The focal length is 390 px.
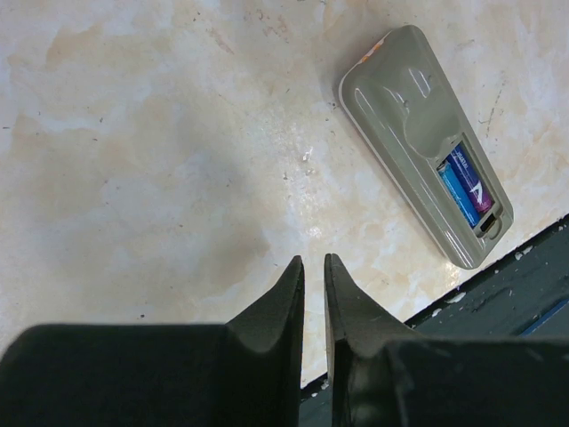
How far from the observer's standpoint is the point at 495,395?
0.097ft

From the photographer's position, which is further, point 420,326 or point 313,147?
point 420,326

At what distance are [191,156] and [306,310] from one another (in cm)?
8.9

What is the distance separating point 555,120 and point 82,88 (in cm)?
26.7

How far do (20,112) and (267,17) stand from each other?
3.73 inches

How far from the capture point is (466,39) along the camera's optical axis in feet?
0.64

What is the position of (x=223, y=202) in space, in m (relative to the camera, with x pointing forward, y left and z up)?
(0.164, 0.025, 0.005)

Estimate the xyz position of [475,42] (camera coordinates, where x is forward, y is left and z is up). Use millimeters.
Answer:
(198, -103, 93)

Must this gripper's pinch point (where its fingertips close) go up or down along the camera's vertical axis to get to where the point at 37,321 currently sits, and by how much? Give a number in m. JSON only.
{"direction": "down", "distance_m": 0.020}

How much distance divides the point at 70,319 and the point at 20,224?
4.0cm

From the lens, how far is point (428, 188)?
180mm

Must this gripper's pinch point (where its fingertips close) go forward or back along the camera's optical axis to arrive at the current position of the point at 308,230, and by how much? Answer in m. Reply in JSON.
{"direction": "forward", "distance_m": 0.034}

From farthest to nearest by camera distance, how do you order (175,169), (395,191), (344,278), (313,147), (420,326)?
(420,326)
(395,191)
(313,147)
(175,169)
(344,278)

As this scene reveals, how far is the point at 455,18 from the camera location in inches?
7.50

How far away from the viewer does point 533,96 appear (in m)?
0.22

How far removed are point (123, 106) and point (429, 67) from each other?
0.423 ft

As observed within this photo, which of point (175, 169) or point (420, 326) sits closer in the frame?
point (175, 169)

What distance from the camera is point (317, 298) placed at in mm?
115

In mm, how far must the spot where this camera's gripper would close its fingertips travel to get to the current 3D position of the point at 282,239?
33

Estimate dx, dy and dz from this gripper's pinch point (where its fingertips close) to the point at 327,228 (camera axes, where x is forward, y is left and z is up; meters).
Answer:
(0.038, -0.009, 0.012)

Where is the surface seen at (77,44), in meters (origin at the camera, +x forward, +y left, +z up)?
(0.134, 0.069, 0.057)

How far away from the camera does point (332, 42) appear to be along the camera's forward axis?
0.551 ft

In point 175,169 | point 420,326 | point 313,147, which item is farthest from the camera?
point 420,326

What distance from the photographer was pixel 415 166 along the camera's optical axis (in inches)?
6.85

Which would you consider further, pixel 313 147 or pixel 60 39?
pixel 313 147

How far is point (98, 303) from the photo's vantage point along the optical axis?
0.15 metres

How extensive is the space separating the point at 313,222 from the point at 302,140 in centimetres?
3.9
